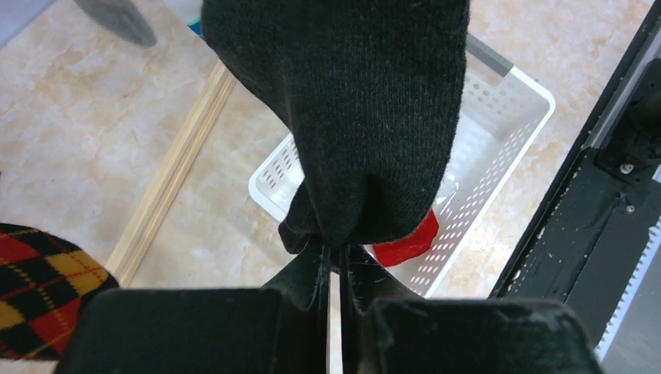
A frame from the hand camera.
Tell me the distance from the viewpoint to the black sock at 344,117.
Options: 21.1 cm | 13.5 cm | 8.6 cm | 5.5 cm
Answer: 8.6 cm
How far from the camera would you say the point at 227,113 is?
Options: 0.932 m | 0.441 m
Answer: 0.441 m
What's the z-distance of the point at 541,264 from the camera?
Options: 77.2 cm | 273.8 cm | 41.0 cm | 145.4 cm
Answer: 41.0 cm
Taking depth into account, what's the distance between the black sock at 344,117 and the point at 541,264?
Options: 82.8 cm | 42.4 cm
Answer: 42.4 cm
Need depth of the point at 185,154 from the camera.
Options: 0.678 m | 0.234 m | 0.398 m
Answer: 0.398 m
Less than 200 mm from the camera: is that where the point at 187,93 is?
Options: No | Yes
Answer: No
